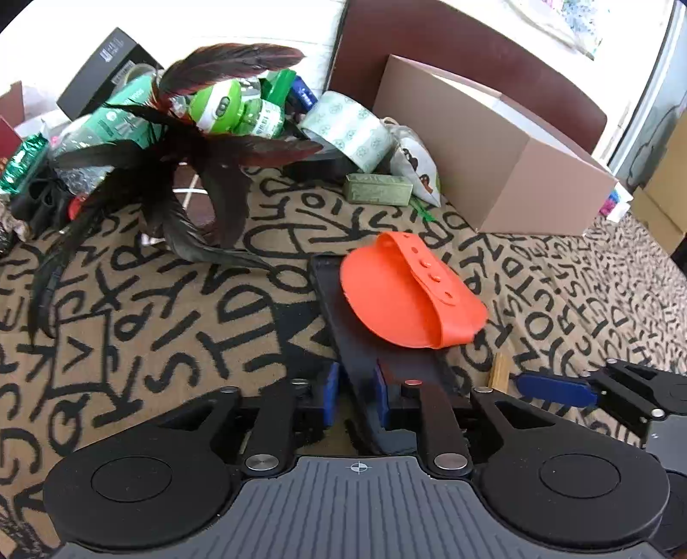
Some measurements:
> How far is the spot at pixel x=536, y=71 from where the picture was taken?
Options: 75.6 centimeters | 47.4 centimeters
47.4 centimeters
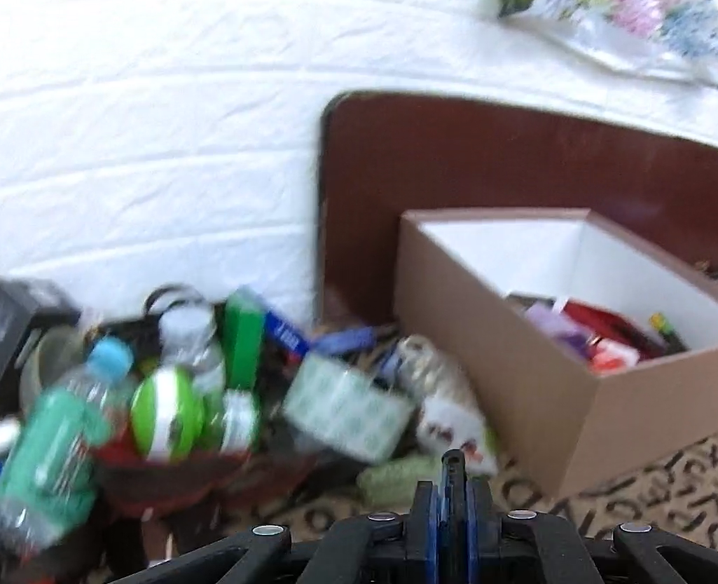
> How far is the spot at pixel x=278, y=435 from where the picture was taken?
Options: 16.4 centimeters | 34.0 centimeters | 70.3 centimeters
34.0 centimeters
